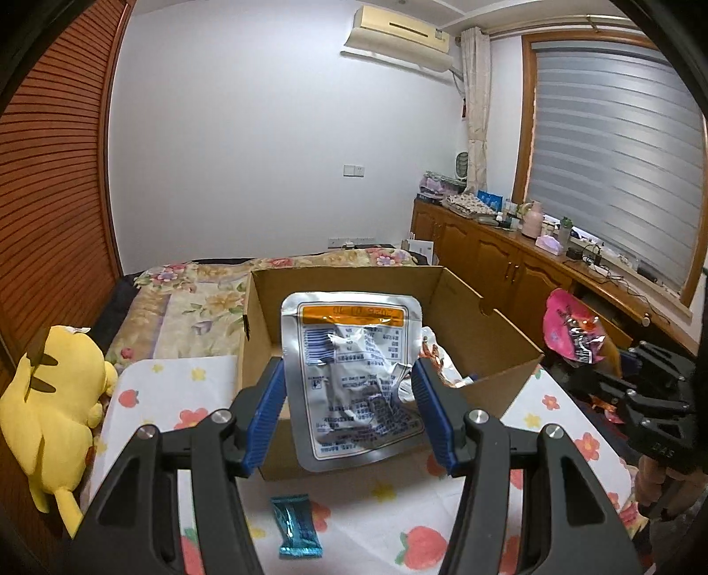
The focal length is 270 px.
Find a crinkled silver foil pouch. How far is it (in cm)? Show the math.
Location: (354, 376)
Edges: (286, 382), (401, 382)
Size in pixels = 401 - 286 = 115 px
Actual size ≈ 4.9 cm
Depth = focal length * actual size / size in pixels = 270 * 4.9 / 115 = 11.5 cm
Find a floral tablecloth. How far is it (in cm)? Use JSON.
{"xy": [177, 398], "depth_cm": 28.2}
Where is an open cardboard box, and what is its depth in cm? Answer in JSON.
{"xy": [482, 354], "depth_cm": 33.7}
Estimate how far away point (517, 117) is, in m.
1.428
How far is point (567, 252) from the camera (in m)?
1.222
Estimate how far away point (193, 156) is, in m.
1.495
